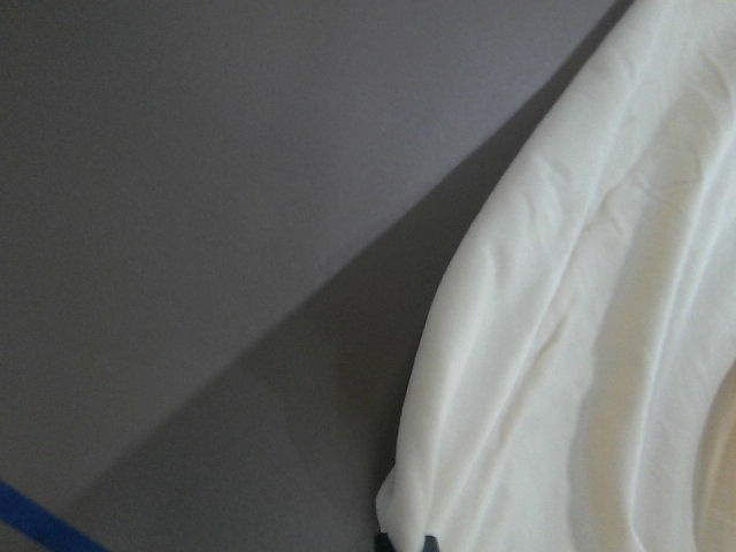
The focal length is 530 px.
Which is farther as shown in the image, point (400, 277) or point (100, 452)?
point (400, 277)

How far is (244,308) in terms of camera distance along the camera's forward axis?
202 mm

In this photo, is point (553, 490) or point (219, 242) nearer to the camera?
point (219, 242)

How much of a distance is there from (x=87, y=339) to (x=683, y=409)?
30.6 cm

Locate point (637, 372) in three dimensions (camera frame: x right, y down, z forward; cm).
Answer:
(13.4, 4.6, 26.7)

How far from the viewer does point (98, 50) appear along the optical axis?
6.74 inches

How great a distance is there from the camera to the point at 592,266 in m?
0.264

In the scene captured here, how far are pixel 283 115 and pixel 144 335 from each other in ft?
0.308

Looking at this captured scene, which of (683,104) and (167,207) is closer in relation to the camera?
(167,207)

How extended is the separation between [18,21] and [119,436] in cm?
13.8

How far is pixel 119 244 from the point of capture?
7.14 inches

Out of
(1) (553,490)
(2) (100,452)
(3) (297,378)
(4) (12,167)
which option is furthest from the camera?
(1) (553,490)

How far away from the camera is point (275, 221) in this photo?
0.203 meters

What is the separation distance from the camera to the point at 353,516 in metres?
0.233

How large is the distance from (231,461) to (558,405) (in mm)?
151

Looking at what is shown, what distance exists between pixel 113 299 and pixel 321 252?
7.7cm

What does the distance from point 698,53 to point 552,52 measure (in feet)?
0.327

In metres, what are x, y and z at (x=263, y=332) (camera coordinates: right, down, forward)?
(-0.040, 0.021, 0.207)

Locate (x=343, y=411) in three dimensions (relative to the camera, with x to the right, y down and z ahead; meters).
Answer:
(-0.011, 0.055, 0.224)

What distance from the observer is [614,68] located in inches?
10.17

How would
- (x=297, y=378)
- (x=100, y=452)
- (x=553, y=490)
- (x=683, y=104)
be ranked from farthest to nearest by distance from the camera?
(x=683, y=104), (x=553, y=490), (x=297, y=378), (x=100, y=452)

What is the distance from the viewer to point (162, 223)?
7.34 inches

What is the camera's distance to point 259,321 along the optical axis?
20.5 cm
